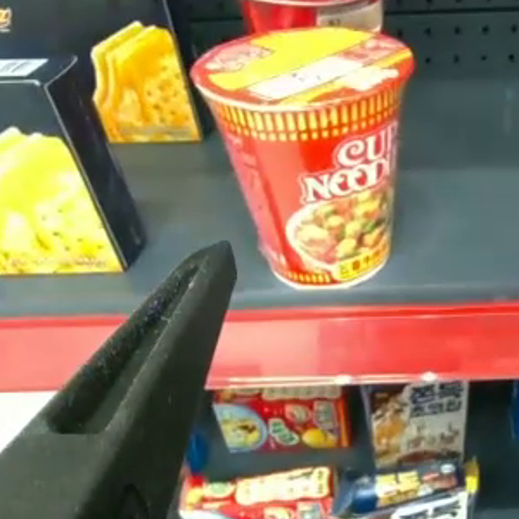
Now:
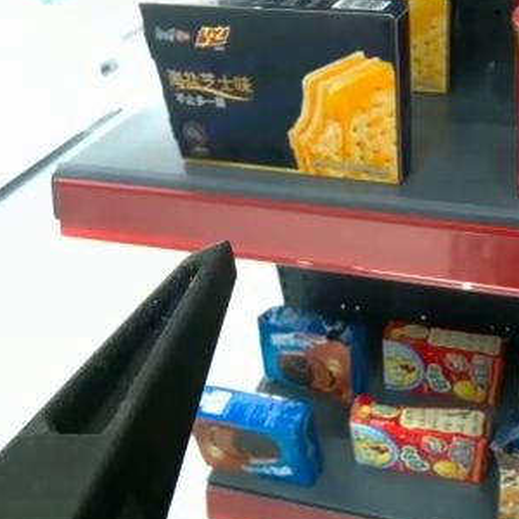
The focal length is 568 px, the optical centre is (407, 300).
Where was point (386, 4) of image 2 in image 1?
[38, 64]
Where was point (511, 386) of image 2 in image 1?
[360, 426]
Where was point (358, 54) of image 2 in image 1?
[12, 131]
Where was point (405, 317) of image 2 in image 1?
hidden
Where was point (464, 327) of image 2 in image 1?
hidden
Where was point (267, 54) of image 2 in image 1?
out of view
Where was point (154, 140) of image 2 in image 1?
out of view
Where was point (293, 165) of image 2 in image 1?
out of view
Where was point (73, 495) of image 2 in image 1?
on the gripper
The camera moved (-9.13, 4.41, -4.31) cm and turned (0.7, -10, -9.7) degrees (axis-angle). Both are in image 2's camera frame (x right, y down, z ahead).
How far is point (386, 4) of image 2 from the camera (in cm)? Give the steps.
Same point in image 1: (38, 64)
Lens distortion: small
With the camera's turn undone = (38, 64) rotated by (-0.7, 10, 9.7) degrees = (206, 46)
Parallax in x = 206 - 386 = -180 px
Pixels from centre = 206 - 407 = -201 px
Depth = (focal length * move right - pixels from centre * move ahead) / parallax = (568 * (-9.13) - (-201) * (-4.31)) / (-180) = (-5185.84 - 866.31) / (-180) = -6052.15 / (-180) = 33.6 cm
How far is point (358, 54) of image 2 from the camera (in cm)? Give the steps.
Same point in image 1: (12, 131)
Lens distortion: small
With the camera's turn undone = (12, 131) rotated by (-0.7, 10, 9.7) degrees = (174, 103)
Parallax in x = 174 - 358 = -184 px
Pixels from centre = 174 - 407 = -233 px
Depth = (focal length * move right - pixels from centre * move ahead) / parallax = (568 * (-9.13) - (-233) * (-4.31)) / (-184) = (-5185.84 - 1004.23) / (-184) = -6190.07 / (-184) = 33.6 cm
